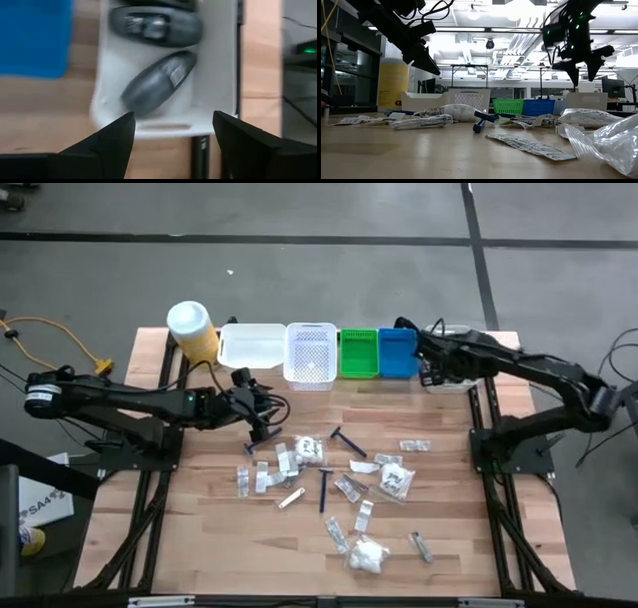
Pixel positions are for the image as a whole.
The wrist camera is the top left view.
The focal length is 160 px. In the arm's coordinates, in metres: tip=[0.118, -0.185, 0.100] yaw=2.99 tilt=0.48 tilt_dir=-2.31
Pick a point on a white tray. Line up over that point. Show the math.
White tray: pixel (163, 119)
Where the gripper would land: (151, 108)
Error right in the image ≈ 0.023 m
Error up in the image ≈ -0.017 m
Image right, in the arm's axes = (cos(yaw), sin(yaw)) = (cos(2.99), sin(2.99)) = (-0.989, 0.151)
Image up, in the arm's axes = (-sin(yaw), cos(yaw)) = (-0.151, -0.989)
Move = error right × image right + error up × image up = 0.023 × (-0.989, 0.151) + (-0.017) × (-0.151, -0.989) = (-0.020, 0.020) m
New position = tip + move = (0.118, -0.185) + (-0.020, 0.020) = (0.098, -0.165) m
Distance to move = √((-0.020)² + 0.020²) = 0.028 m
Already lined up (within 0.02 m)? 0.028 ≥ 0.02, so no
